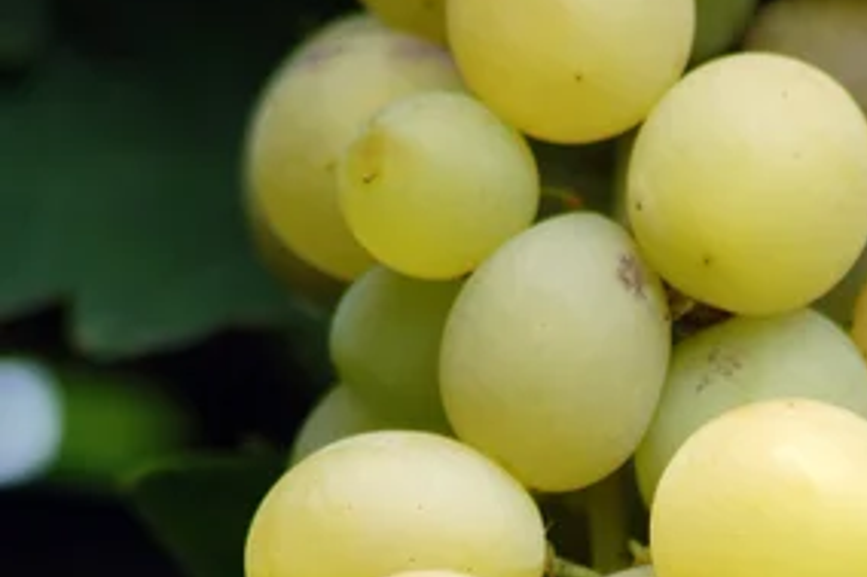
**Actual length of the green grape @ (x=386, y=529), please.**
Approx. 0.02 meters

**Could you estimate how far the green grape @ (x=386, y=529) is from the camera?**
Approx. 0.28 meters

